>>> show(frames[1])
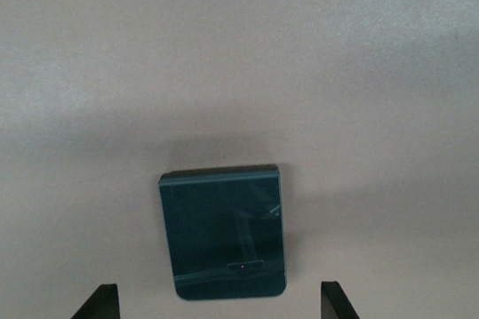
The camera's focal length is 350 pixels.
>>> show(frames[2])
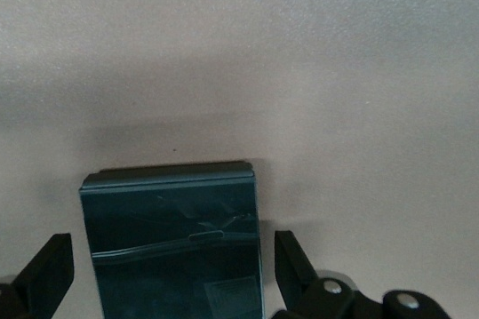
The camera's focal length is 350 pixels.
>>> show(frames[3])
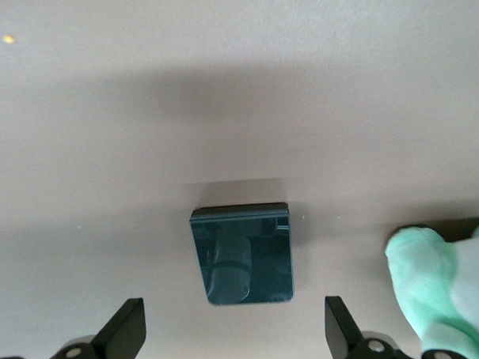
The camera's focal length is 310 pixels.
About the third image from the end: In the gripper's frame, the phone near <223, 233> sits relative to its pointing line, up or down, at 0.013m up.
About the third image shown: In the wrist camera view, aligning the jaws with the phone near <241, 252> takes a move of 0.001m right and 0.005m up.
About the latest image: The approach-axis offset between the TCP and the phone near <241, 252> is 0.070m.
